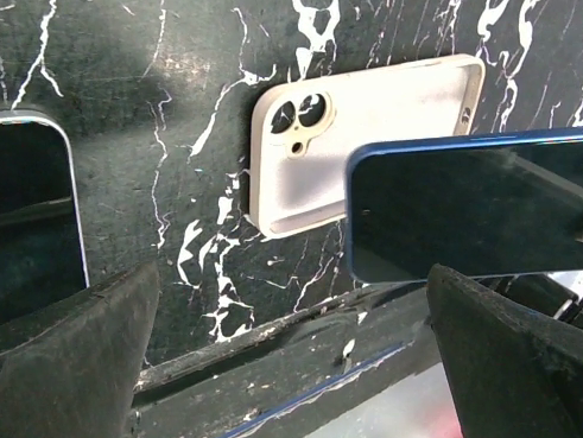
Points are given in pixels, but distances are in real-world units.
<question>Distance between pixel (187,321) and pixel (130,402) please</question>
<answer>4.4 inches</answer>
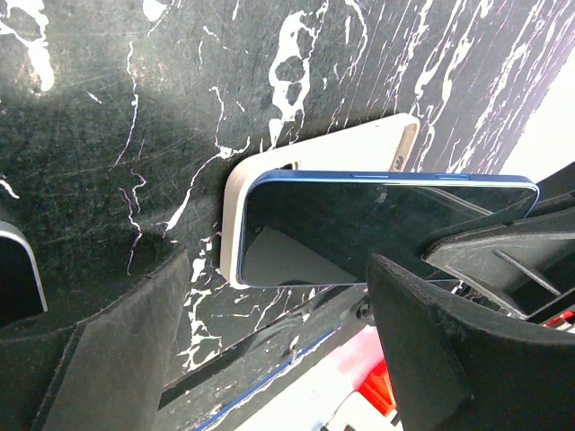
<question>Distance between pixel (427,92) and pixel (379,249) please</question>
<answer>5.2 inches</answer>
